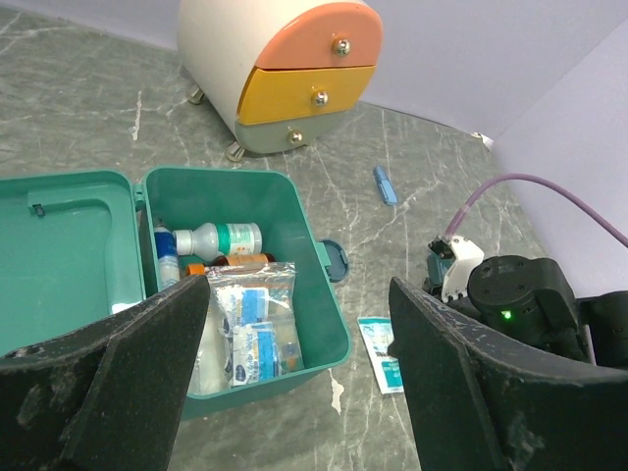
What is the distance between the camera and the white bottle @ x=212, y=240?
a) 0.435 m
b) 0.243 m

a

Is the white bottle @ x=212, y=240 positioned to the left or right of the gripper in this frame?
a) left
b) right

a

